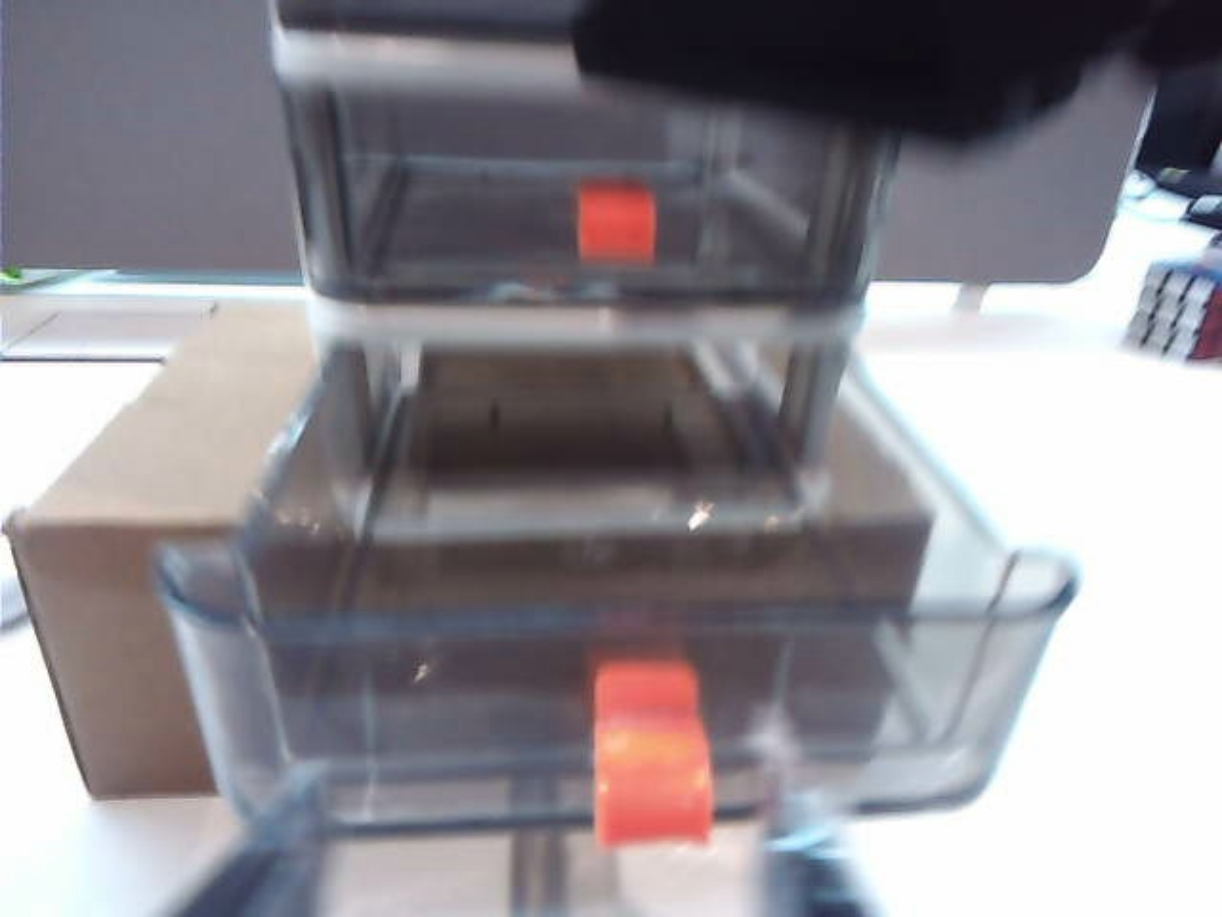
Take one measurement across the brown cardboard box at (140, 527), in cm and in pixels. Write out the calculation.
True size ≈ 14.5 cm
Opposite edges: (84, 777), (182, 345)
Apparent size = √((182 − 84)² + (777 − 345)²) = 443 px
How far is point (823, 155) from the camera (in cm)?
19.4
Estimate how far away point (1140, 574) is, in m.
0.39
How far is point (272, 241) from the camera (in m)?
0.62
